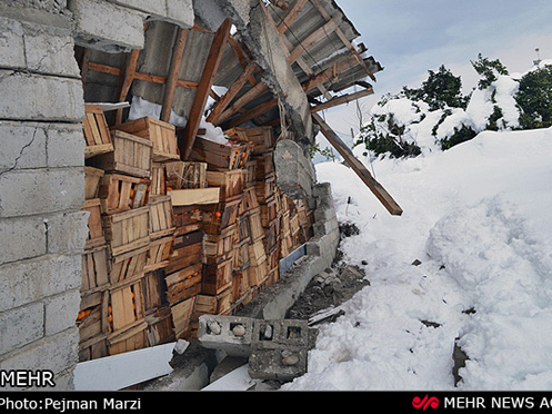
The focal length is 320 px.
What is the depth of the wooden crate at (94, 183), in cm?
375.8
